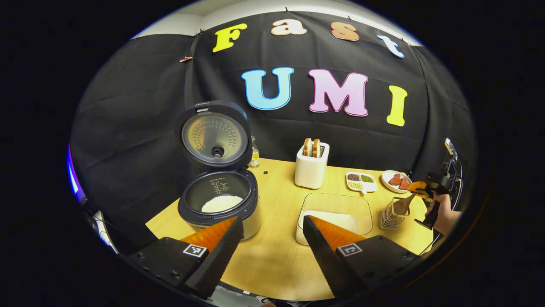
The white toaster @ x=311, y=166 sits 0.511 meters from the camera.
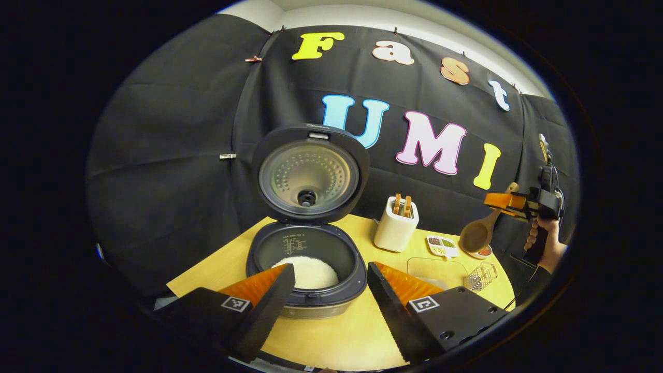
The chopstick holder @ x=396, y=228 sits 0.512 meters from the camera.
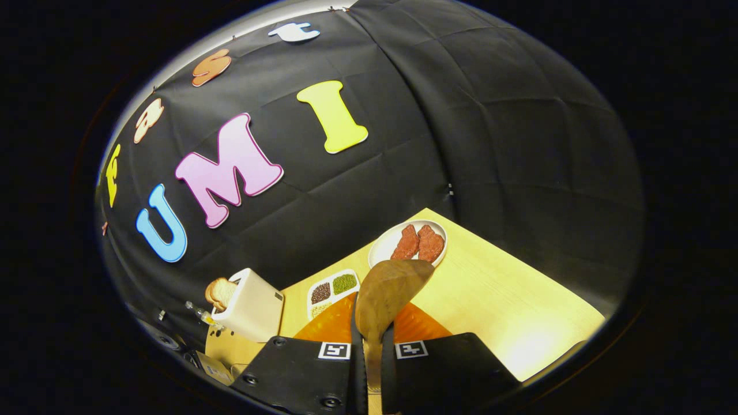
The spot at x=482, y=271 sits 0.297 meters from the camera.
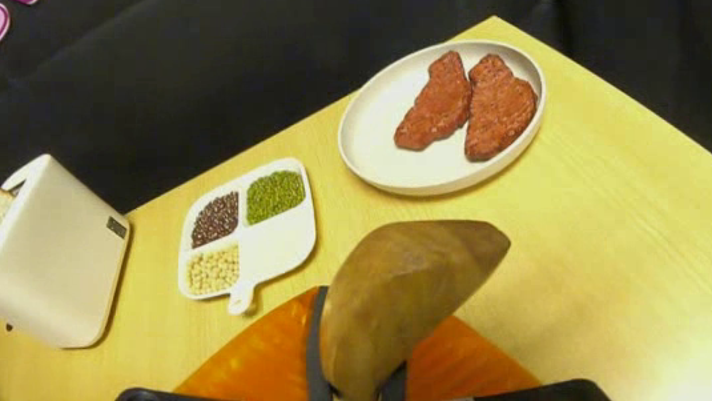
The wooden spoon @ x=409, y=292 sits 0.093 meters from the camera.
